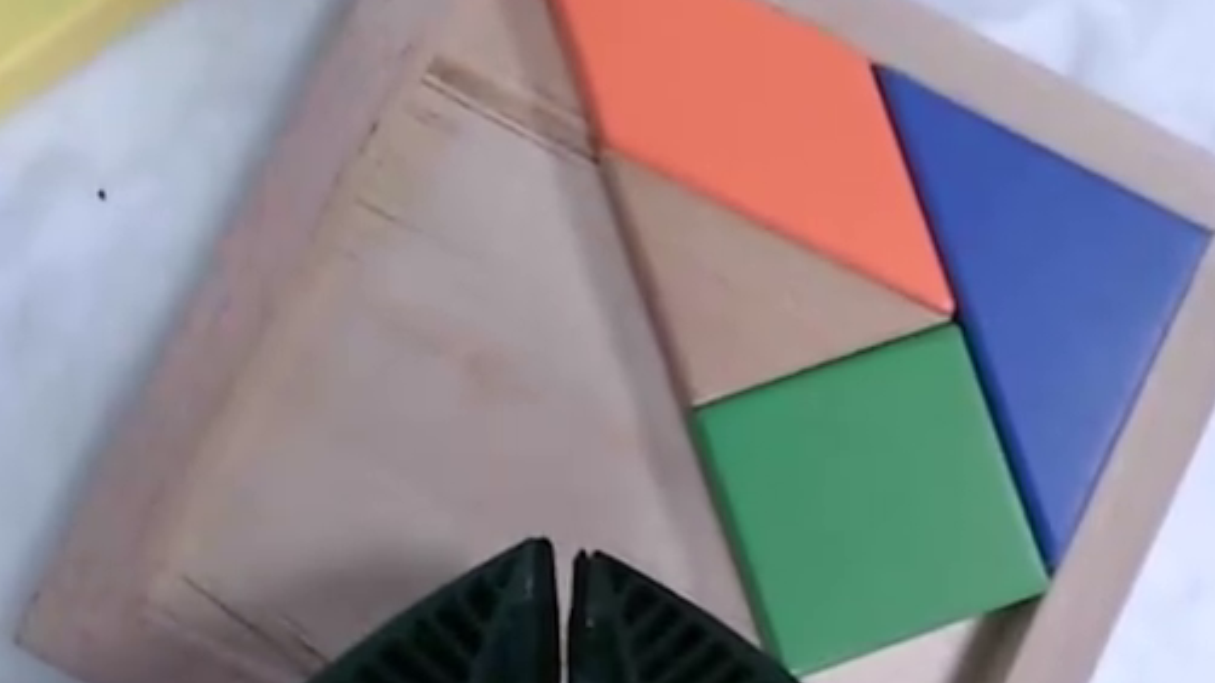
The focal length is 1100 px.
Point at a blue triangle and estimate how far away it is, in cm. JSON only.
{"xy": [1070, 270], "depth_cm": 13.8}
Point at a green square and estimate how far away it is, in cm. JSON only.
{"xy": [877, 526], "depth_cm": 13.4}
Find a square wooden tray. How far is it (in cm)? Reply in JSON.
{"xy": [407, 379], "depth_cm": 14.3}
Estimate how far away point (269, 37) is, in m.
0.148
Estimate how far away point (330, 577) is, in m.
0.140
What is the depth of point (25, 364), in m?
0.144
